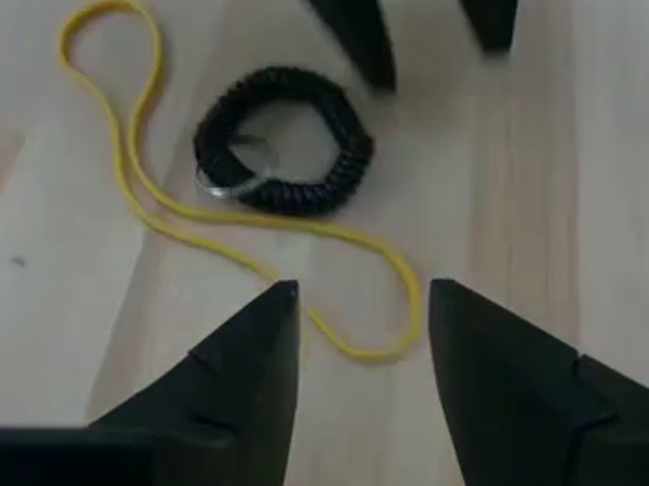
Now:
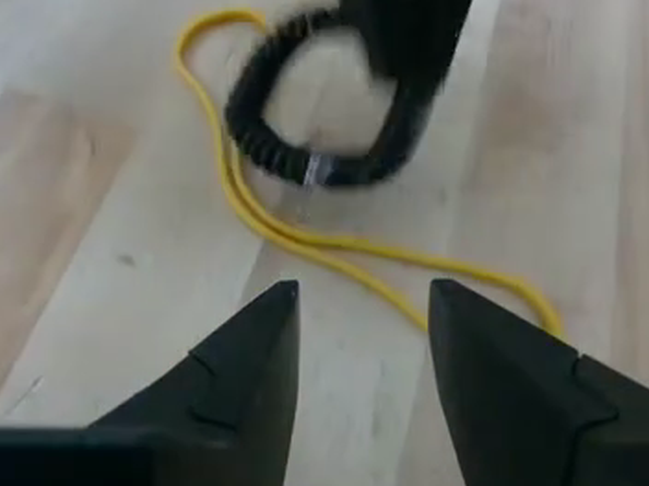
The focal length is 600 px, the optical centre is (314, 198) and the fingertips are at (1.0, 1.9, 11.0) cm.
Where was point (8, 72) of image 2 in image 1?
out of view
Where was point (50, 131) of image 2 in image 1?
out of view
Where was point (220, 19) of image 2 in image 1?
[99, 10]
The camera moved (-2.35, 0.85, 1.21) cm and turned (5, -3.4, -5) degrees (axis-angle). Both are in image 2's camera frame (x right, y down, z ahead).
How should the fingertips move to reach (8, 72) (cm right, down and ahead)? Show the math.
Match in image 1: out of view, so can't triangulate
Estimated depth ≈ 17.6 cm
Right of the camera = (x - centre x) · depth / focal length = (8 - 314) · 17.6 / 600 = -9.0 cm
Down from the camera = (y - centre y) · depth / focal length = (72 - 198) · 17.6 / 600 = -3.7 cm
Offset = (right, down, depth) - fingertips = (-9.0, -3.7, 17.6) - (1.0, 1.9, 11.0) = (-10.0, -5.6, 6.6) cm
Between the fingers? no
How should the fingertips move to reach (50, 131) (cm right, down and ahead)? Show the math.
Match in image 1: out of view, so can't triangulate
Estimated depth ≈ 16.5 cm
Right of the camera = (x - centre x) · depth / focal length = (50 - 314) · 16.5 / 600 = -7.3 cm
Down from the camera = (y - centre y) · depth / focal length = (131 - 198) · 16.5 / 600 = -1.8 cm
Offset = (right, down, depth) - fingertips = (-7.3, -1.8, 16.5) - (1.0, 1.9, 11.0) = (-8.3, -3.7, 5.5) cm
Between the fingers? no
